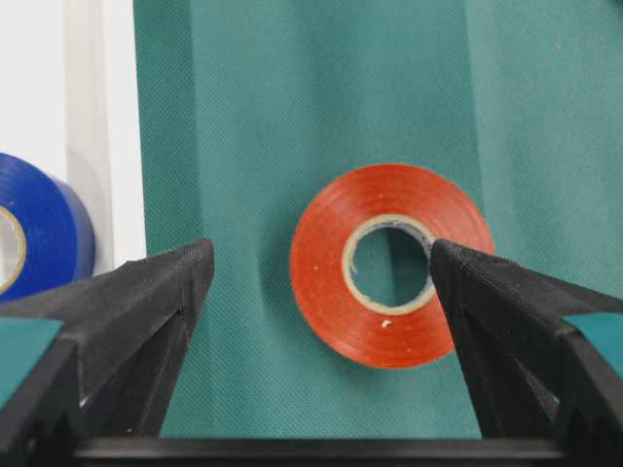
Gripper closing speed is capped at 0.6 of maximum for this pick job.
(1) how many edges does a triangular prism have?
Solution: 9 edges
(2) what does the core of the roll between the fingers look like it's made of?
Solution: It looks like cardboard or paper.
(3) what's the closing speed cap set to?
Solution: 0.6 of maximum
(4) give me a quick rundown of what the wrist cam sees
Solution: A red-orange roll of tape lies flat on a dark green surface between two black gripper fingers. On the left there's a blue roll, partly cut off by the frame, on something white. The black gripper runs along the bottom of the view.
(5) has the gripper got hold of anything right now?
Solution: No, the fingers are open and don't appear to be gripping anything, though the right one overlaps the edge of the red roll in view.
(6) The surface at <461, 165> and the red tape seen at <388, 266>: distance? Measure in cm.
Solution: 5.0cm.
